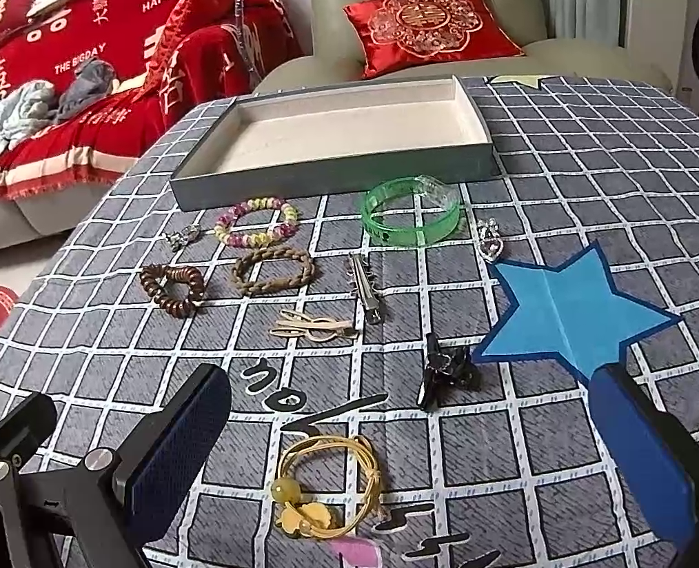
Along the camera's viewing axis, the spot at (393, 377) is 22cm out.
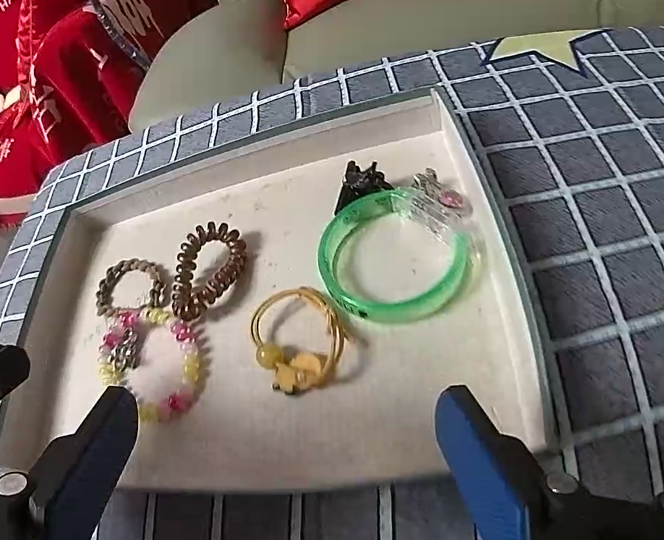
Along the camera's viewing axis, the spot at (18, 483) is 6cm out.
